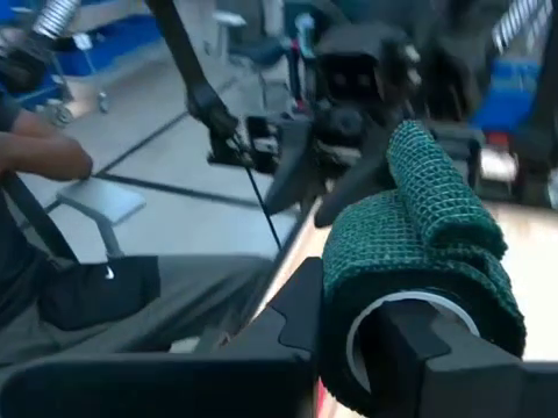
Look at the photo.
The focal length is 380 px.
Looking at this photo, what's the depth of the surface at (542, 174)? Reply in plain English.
The estimated depth of the surface at (542, 174) from the camera is 58.7cm.
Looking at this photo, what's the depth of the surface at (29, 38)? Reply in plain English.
The estimated depth of the surface at (29, 38) from the camera is 57.3cm.
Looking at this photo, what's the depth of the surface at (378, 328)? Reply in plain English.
The estimated depth of the surface at (378, 328) from the camera is 7.9cm.
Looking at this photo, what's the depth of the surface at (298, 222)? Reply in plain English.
The estimated depth of the surface at (298, 222) from the camera is 65.8cm.
